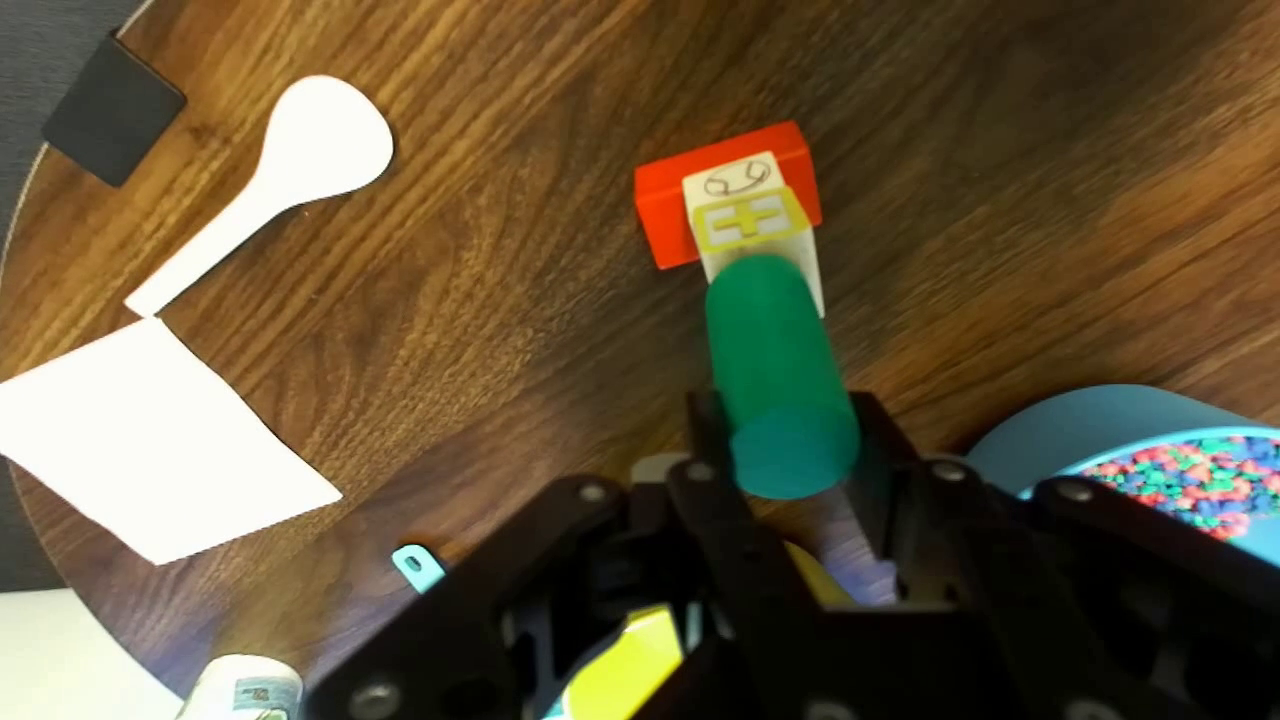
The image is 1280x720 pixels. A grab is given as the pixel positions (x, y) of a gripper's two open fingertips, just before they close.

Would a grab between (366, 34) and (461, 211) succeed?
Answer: No

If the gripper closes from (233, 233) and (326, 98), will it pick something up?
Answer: No

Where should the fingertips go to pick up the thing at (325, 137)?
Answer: [[223, 138], [307, 230]]

